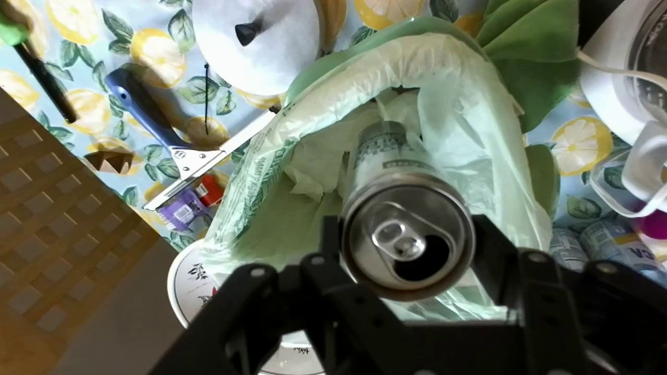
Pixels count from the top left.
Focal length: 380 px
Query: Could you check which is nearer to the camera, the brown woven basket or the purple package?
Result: purple package
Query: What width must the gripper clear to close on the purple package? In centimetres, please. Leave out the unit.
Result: 4.3
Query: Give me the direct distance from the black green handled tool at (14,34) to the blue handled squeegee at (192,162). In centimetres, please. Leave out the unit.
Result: 27.2
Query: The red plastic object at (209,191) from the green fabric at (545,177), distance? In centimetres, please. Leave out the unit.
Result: 44.8
